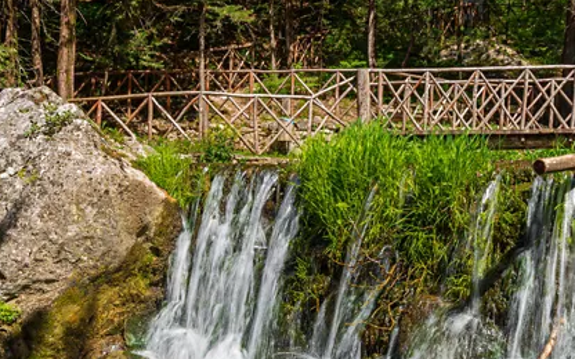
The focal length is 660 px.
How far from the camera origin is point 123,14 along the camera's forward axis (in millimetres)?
17709

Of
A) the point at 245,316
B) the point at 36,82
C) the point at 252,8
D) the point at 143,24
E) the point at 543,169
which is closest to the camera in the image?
the point at 543,169

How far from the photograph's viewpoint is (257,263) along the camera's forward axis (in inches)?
338

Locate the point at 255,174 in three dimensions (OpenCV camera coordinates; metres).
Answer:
(-0.46, -0.06, 9.35)

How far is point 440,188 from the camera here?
23.1 feet

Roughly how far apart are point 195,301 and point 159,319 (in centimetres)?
57

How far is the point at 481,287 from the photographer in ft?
21.1

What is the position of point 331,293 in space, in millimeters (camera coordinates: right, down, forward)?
(501, 1317, 7513)

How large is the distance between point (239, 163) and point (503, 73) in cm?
1419

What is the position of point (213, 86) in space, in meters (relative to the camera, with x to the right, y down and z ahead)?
(-2.51, -3.13, 22.79)

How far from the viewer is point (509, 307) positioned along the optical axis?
616cm

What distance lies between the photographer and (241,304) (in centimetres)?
848

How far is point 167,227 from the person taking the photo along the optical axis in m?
9.50

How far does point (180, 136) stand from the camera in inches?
495

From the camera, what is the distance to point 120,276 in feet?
29.5

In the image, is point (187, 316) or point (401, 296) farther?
point (187, 316)

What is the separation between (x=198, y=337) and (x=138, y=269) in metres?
1.34

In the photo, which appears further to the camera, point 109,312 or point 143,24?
point 143,24

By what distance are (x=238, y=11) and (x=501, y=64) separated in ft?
28.6

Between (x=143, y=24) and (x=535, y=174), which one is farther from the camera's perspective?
(x=143, y=24)

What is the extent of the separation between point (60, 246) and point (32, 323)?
3.41 ft

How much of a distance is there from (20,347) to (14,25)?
840 cm

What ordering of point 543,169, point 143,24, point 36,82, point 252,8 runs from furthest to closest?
point 252,8 > point 143,24 > point 36,82 > point 543,169
